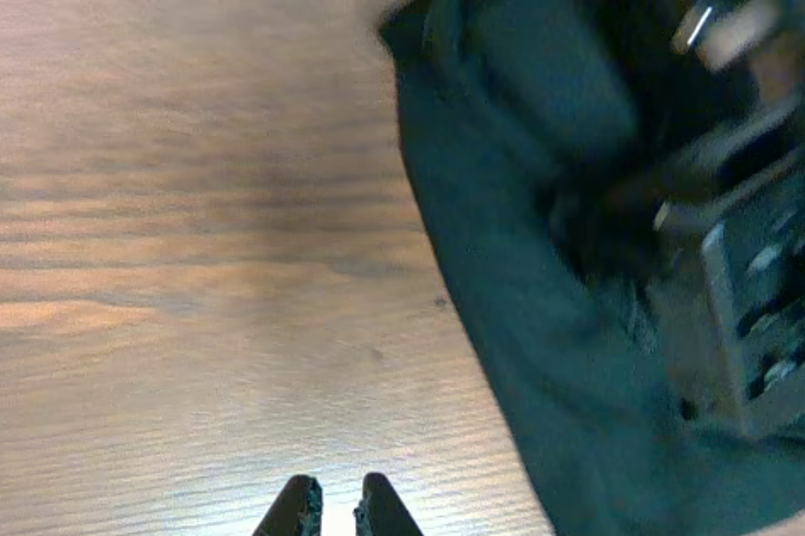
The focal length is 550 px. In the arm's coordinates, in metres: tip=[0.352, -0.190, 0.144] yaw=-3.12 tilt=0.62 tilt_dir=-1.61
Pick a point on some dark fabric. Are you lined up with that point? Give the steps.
Dark fabric: pixel (656, 487)
Spot straight below the gripper: (310, 438)
Error right in the picture ≈ 0.156 m
Error up in the picture ≈ -0.020 m
Picture right, in the arm's axes = (cos(yaw), sin(yaw)) = (cos(-3.12), sin(-3.12)) = (-1.000, -0.022)
Picture up, in the arm's axes = (-sin(yaw), cos(yaw)) = (0.022, -1.000)
Move = error right × picture right + error up × picture up = 0.156 × (-1.000, -0.022) + (-0.020) × (0.022, -1.000) = (-0.156, 0.017) m
Goal = tip + move = (0.352, -0.190) + (-0.156, 0.017) = (0.196, -0.173) m
Distance to move = √((-0.156)² + 0.017²) = 0.157 m
Lined up (within 0.02 m)? 0.157 ≥ 0.02, so no
